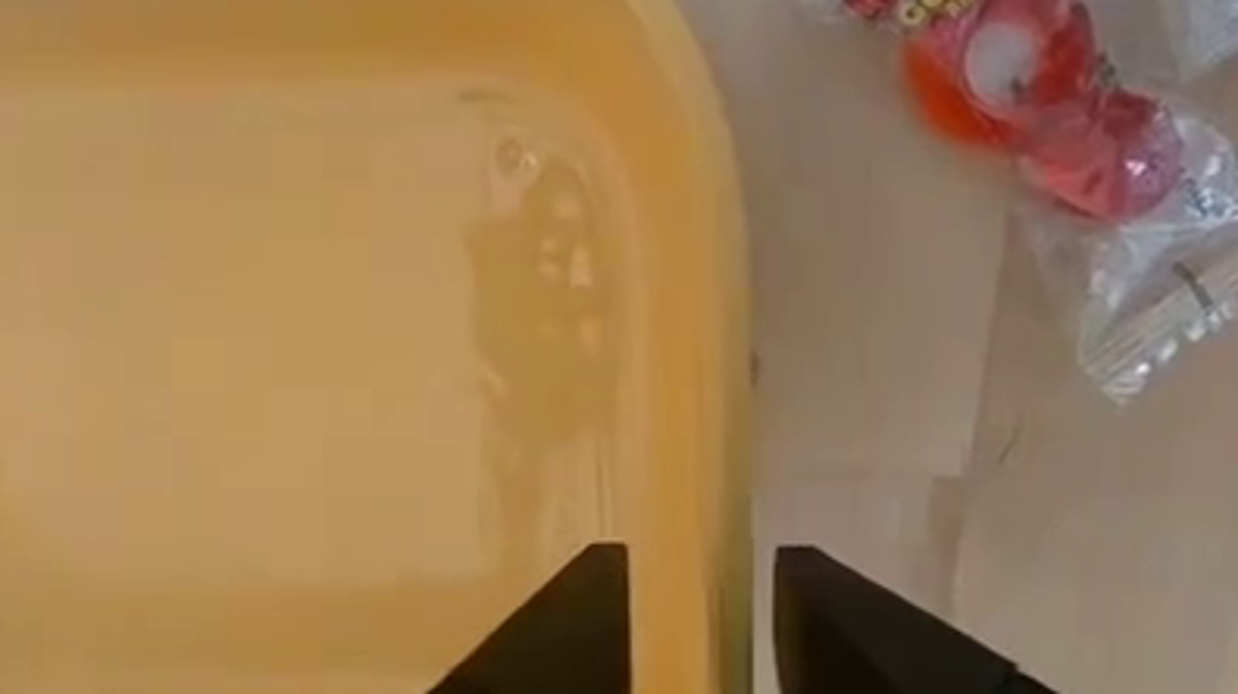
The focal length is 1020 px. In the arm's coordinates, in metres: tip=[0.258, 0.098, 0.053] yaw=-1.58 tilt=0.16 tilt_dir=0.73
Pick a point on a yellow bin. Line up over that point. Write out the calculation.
Yellow bin: at (92, 373)
Going straight down, the gripper lands at: (733, 441)
Offset right in the picture ≈ -0.110 m
Offset up in the picture ≈ 0.011 m
Picture right, in the arm's axes = (cos(yaw), sin(yaw)) = (cos(-1.58), sin(-1.58)) = (-0.009, -1.000)
Picture up, in the arm's axes = (-sin(yaw), cos(yaw)) = (1.000, -0.009)
Move = offset right × picture right + offset up × picture up = -0.110 × (-0.009, -1.000) + 0.011 × (1.000, -0.009) = (0.012, 0.110) m
Target = tip + move = (0.258, 0.098) + (0.012, 0.110) = (0.270, 0.208) m
Length of the move = √(0.012² + 0.110²) = 0.111 m
Lined up before the move (within 0.02 m)? 0.111 ≥ 0.02, so no
